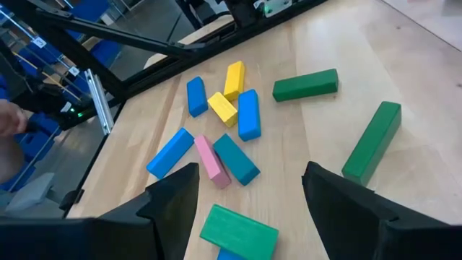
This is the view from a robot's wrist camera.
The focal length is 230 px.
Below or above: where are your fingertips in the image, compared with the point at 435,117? below
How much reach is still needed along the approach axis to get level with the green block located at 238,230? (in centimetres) 5.4
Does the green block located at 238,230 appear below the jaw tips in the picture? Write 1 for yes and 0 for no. 1
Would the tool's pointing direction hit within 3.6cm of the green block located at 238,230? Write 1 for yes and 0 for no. 0
